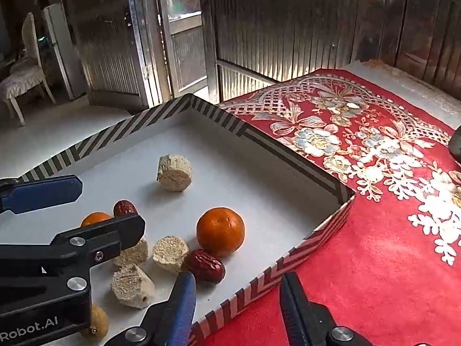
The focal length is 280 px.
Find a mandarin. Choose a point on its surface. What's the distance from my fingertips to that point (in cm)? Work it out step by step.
Where the fingertips would meet: pixel (235, 287), depth ~ 12.9 cm
Mandarin: pixel (221, 230), depth ~ 18.7 cm
Ahead = object depth - fingertip depth = 18.7 - 12.9 = 5.8 cm
Right of the fingertips ~ -0.9 cm
Down from the fingertips ~ -2.3 cm
Distance = sqrt(ahead**2 + right**2 + down**2) = sqrt(5.8**2 + (-0.9)**2 + (-2.3)**2) = 6.3 cm
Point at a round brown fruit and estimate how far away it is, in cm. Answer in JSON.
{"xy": [98, 319], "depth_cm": 15.4}
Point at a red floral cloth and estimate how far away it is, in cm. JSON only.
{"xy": [423, 261], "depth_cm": 18.9}
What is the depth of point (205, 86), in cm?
217.0
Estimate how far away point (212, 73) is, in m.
1.145
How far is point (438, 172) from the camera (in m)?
0.255
